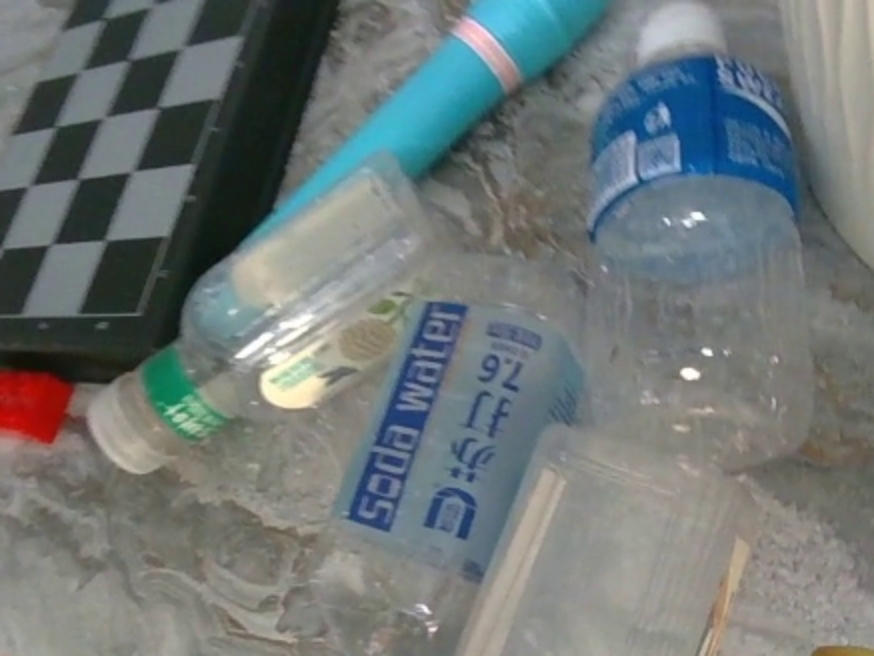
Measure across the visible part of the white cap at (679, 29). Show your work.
Real size ≈ 2.8 cm
Edge pixels: (638, 35), (721, 23)
Apparent size = √((721 - 638)² + (35 - 23)²) = 84 px
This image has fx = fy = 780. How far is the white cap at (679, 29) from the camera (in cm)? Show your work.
Distance from the camera = focal length · real size / apparent size = 780 · 2.8 / 84 = 26.0 cm
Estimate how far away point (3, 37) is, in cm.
60.6
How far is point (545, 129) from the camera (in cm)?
33.6
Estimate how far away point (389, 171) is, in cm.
28.8
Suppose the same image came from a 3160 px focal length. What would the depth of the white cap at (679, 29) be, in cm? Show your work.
Distance from the camera = focal length · real size / apparent size = 3160 · 2.8 / 84 = 105.3 cm
